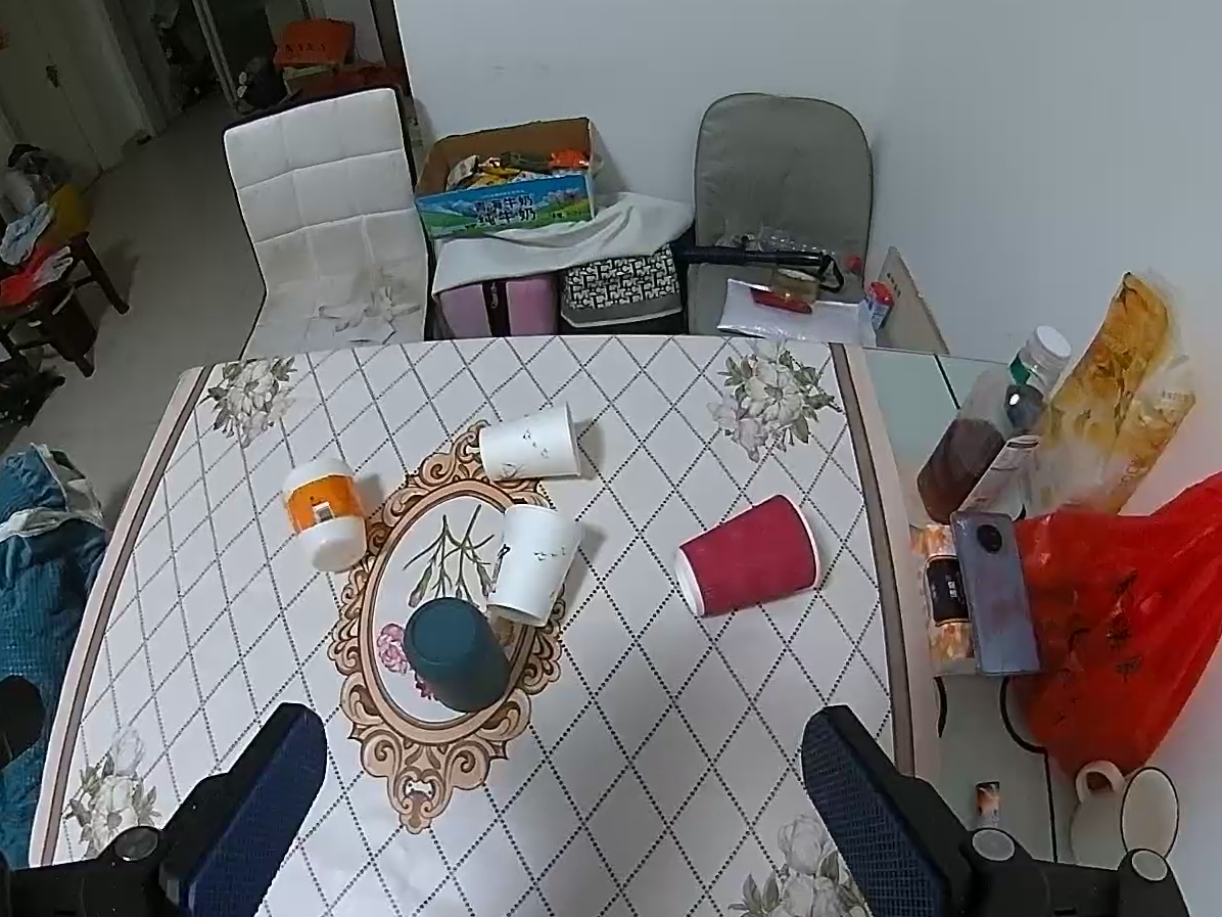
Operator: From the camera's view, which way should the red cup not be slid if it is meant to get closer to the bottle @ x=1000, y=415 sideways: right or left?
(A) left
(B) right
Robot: (A)
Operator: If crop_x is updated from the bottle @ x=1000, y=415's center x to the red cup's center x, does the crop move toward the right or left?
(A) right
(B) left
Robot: (B)
